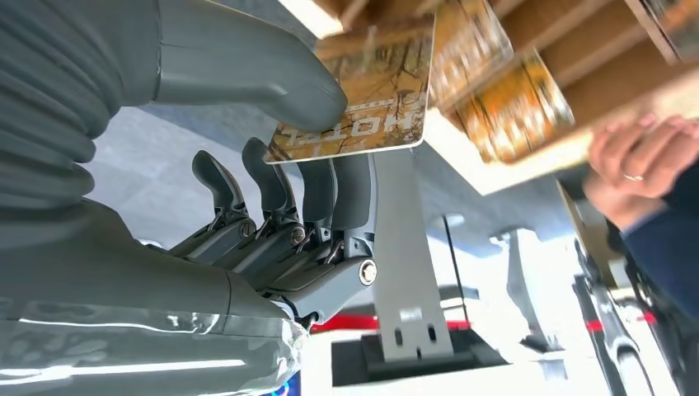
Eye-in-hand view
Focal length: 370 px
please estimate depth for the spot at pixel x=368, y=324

about 96.0 centimetres

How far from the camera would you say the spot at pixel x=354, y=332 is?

about 95.3 centimetres

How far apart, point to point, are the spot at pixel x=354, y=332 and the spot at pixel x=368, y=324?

about 4.2 centimetres

